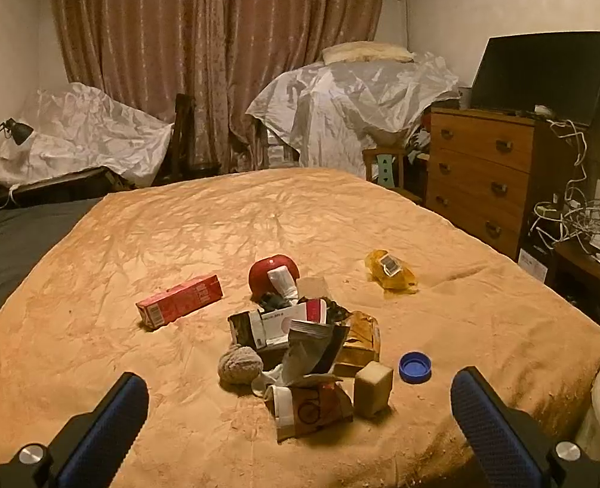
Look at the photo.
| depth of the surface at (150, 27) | 217 cm |
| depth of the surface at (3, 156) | 150 cm |
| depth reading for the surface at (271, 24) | 238 cm |
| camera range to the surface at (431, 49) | 230 cm |
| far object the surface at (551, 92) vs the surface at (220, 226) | The surface at (551, 92) |
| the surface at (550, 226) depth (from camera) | 111 cm |
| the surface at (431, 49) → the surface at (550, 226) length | 181 cm |
